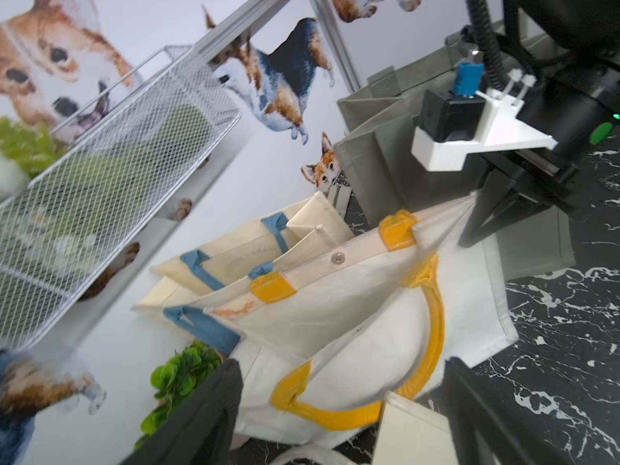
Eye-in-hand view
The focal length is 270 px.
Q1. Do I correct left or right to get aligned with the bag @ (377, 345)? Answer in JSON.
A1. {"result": "right"}

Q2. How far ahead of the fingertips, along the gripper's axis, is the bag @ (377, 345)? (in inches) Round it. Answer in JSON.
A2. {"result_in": 6}

